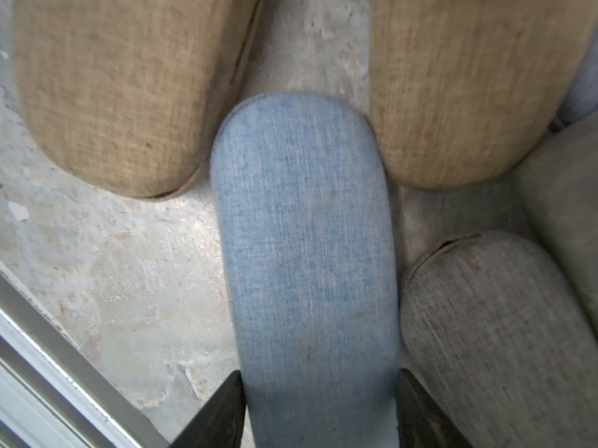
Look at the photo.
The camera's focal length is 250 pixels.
wrist image vertical delta from the gripper's centerline to the light blue case at <303, 233> - Up by 2.1 in.
axial distance tip to the light blue case at <303, 233> - 0.4 in.
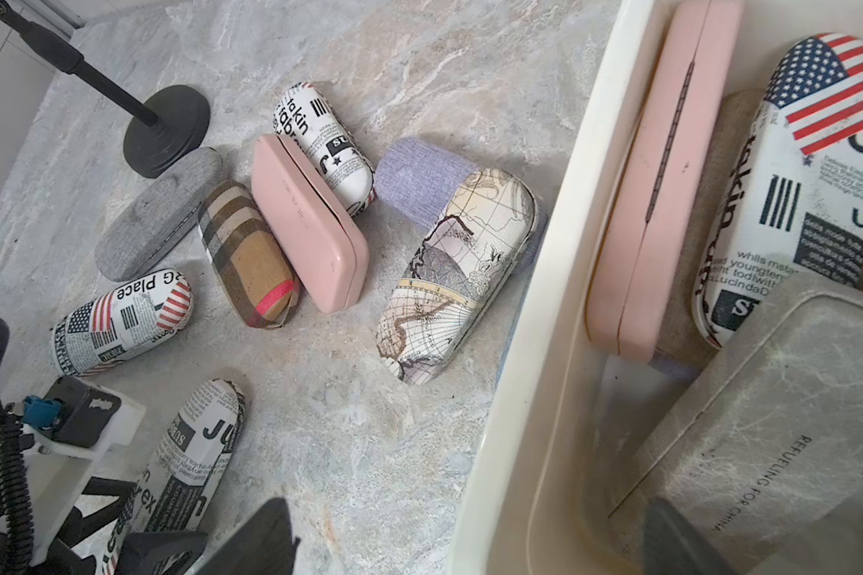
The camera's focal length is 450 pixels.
wrist image vertical delta from the gripper's centerline to the cream storage box at <635, 8> - Up by 3.6 in.
axial distance tip to the cream storage box at <635, 8> - 6.0 in.
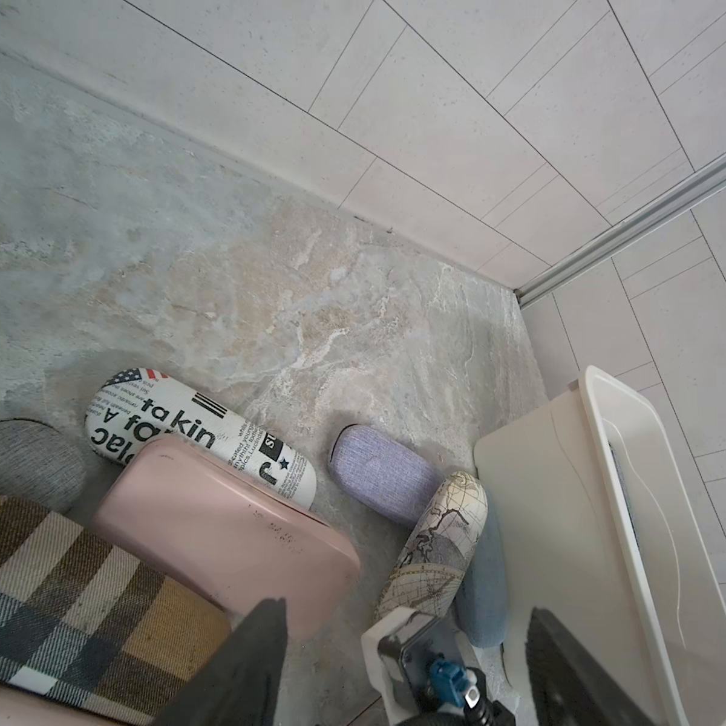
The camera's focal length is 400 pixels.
axial distance tip to the plaid case at <34, 584> - 2.3 in.
